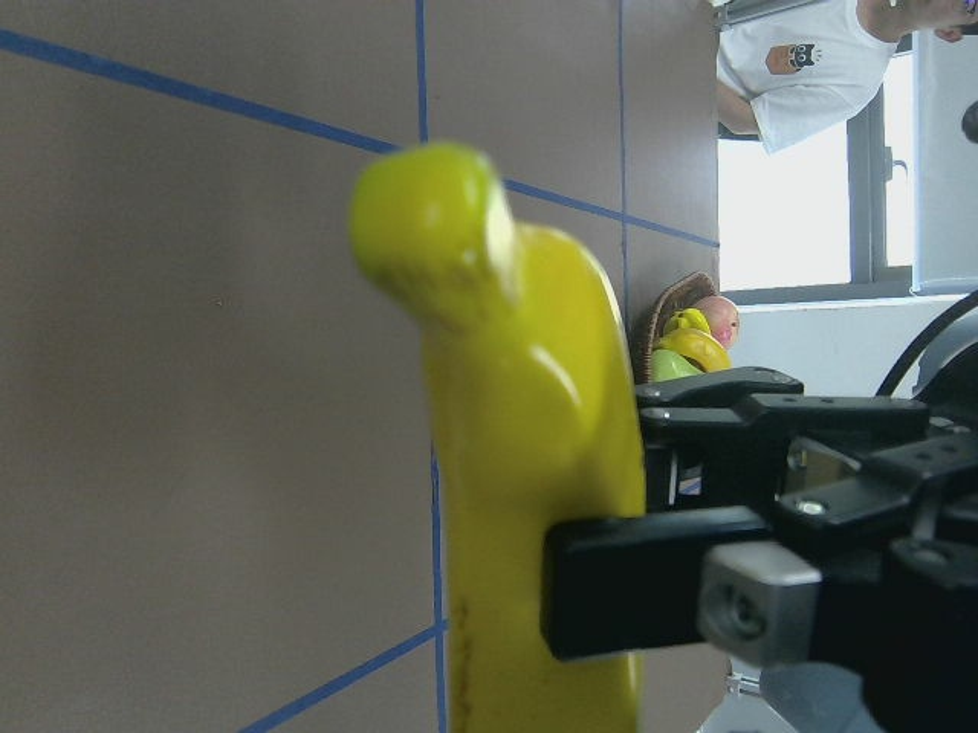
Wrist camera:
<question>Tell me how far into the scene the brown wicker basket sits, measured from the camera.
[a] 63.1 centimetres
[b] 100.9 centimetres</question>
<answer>[b] 100.9 centimetres</answer>
